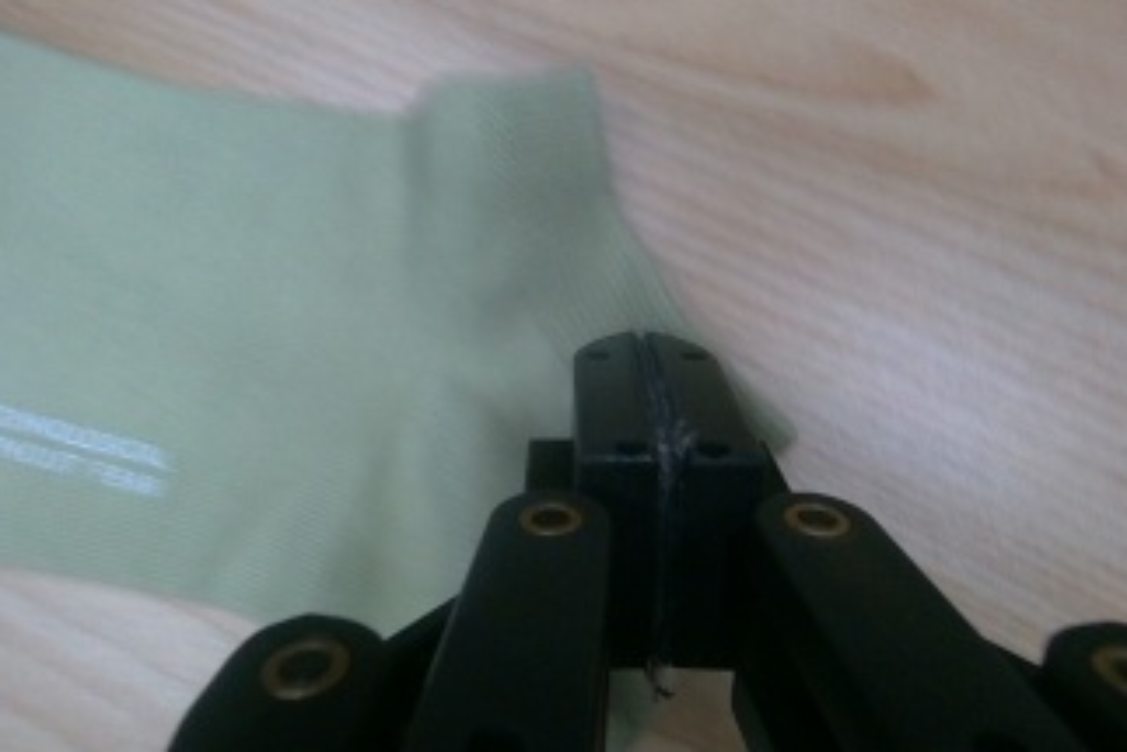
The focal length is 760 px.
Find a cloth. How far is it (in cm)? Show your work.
Pixel: (211, 313)
Edges: (200, 599), (264, 103)
Size in the image = √((264 − 200)² + (599 − 103)²) = 500 px
True size ≈ 7.9 cm
Distance from the camera = focal length × true size ÷ size in the image = 760 × 7.9 ÷ 500 = 12.0 cm
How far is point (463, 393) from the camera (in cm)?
11.7
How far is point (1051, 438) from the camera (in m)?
0.12
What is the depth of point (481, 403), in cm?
11.7
